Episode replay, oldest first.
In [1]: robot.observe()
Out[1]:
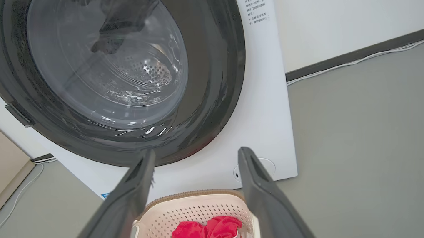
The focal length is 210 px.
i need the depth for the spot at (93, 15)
0.379 meters.
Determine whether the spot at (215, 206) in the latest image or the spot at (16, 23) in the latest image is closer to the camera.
The spot at (16, 23) in the latest image.
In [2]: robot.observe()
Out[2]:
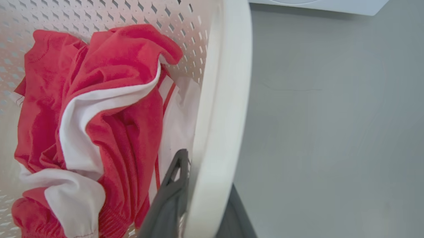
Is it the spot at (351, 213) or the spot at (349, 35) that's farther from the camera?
The spot at (349, 35).
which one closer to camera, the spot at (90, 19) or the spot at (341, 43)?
The spot at (90, 19).
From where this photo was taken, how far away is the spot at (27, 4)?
0.180 meters.
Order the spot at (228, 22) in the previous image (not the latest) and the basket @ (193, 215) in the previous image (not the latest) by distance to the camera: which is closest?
The spot at (228, 22) in the previous image (not the latest).
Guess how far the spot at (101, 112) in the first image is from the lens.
0.486 meters.
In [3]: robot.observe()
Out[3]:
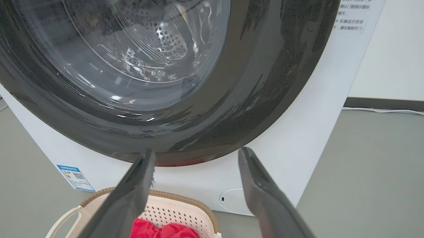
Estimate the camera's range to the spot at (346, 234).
0.515 meters.
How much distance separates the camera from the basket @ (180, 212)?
0.431 meters.
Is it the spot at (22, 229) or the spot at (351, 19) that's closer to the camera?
The spot at (351, 19).
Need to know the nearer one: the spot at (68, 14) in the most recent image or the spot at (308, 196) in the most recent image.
The spot at (68, 14) in the most recent image.
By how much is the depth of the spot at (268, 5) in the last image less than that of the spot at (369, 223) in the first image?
0.261 meters.
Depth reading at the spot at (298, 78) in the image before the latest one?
0.258 meters.
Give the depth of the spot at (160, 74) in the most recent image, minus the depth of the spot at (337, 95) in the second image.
0.107 meters.
